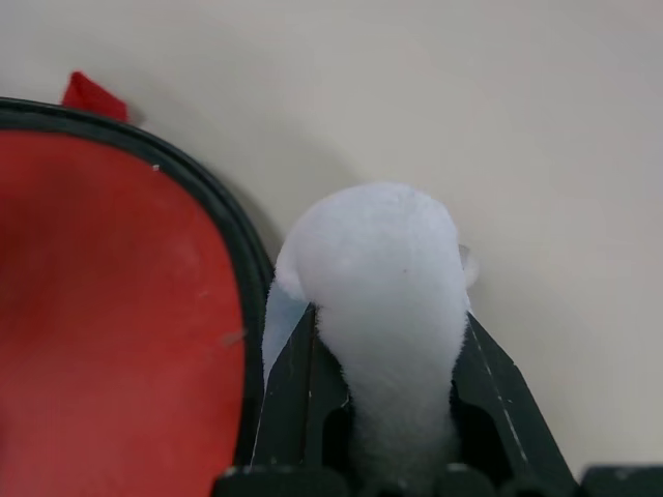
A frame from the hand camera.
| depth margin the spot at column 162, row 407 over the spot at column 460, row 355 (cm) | 6.0 |
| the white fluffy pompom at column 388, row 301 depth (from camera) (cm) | 6.5 |
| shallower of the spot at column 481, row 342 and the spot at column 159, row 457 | spot at column 481, row 342 |
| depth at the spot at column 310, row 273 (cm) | 7.6 |
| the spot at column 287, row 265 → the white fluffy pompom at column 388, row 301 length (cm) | 2.8 |
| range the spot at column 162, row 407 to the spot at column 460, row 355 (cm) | 9.9 |
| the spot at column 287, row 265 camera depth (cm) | 8.6 |
